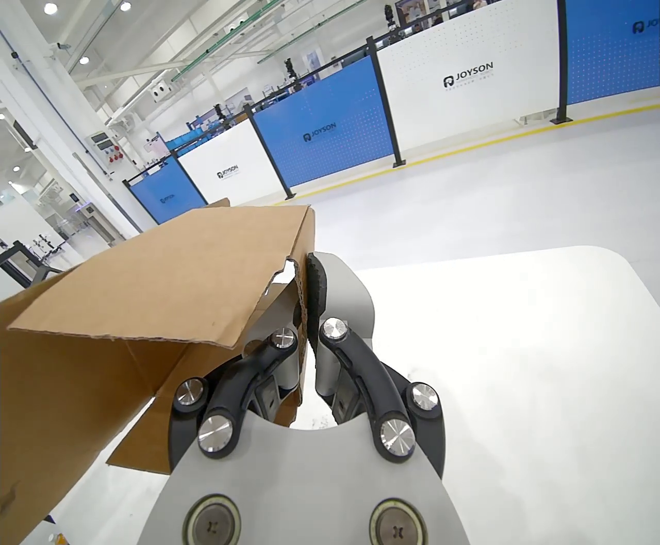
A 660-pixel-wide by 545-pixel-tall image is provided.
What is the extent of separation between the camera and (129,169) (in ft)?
12.82

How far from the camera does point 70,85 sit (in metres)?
3.14

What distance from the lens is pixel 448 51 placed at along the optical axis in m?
1.93

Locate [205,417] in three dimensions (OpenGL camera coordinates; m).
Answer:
(-0.027, -0.038, -0.063)

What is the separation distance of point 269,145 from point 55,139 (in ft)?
9.20

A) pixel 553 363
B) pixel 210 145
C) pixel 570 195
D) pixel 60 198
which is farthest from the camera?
pixel 60 198

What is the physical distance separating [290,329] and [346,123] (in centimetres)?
293.8

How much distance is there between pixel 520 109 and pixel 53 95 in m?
5.35

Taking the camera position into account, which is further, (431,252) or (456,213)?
(456,213)

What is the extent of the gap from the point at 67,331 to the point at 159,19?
225.88 inches

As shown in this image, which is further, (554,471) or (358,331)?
(554,471)

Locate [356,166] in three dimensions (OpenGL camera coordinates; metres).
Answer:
(0.496, 1.163, -2.845)

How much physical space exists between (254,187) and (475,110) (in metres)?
2.68

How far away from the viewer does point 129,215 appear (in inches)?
154.31

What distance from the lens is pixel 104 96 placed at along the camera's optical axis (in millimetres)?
4330

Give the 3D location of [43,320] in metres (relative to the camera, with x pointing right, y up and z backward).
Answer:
(-0.080, -0.016, -0.072)

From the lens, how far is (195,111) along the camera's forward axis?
4.61m

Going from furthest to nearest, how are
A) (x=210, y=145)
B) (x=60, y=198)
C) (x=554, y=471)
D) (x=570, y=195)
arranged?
(x=60, y=198) > (x=210, y=145) > (x=570, y=195) > (x=554, y=471)

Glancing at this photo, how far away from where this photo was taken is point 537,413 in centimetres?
23.9

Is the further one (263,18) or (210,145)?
(263,18)

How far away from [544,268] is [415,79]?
252.2 centimetres

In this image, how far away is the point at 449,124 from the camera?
89.77 inches

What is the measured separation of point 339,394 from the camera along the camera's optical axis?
86 millimetres
